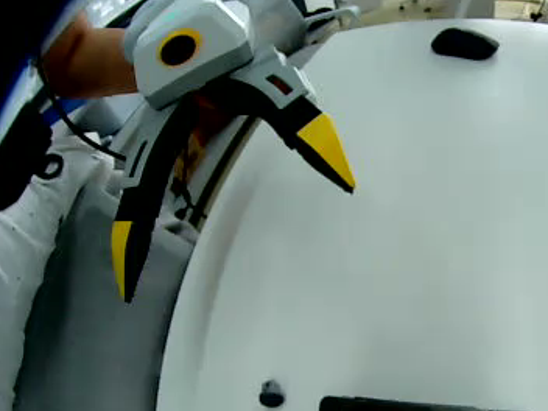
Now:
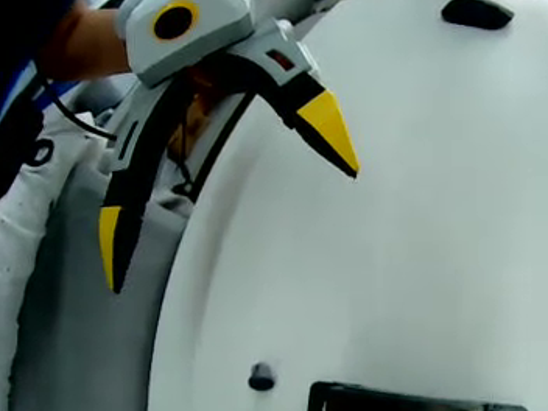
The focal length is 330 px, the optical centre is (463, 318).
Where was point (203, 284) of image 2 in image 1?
[209, 304]
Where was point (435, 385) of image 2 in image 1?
[439, 395]
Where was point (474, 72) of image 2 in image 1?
[464, 99]
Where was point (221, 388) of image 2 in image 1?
[229, 404]
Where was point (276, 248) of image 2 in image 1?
[282, 270]
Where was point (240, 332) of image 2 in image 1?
[248, 350]
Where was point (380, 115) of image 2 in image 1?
[377, 143]
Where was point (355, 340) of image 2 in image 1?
[361, 355]
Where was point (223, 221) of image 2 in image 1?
[228, 245]
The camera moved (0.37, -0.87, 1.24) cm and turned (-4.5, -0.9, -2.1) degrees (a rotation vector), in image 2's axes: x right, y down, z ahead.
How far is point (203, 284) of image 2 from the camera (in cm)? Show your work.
Same point in image 1: (209, 304)
Lens distortion: too large to triangulate
Depth ~ 21.6 cm
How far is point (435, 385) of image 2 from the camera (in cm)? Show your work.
Same point in image 1: (439, 395)
Lens distortion: small
Without the rotation = (439, 395) rotated by (4.5, 0.9, 2.1) degrees = (442, 367)
Shift in y = 367 - 385 = -18 px
Pixels from centre = 367 - 318 = 49 px
Depth = (focal length * move down - pixels from centre * move ahead) / shift = (330 * (-0.87) - 49 * 1.24) / (-18) = (-287.1 - 60.76) / (-18) = -347.86 / (-18) = 19.3 cm
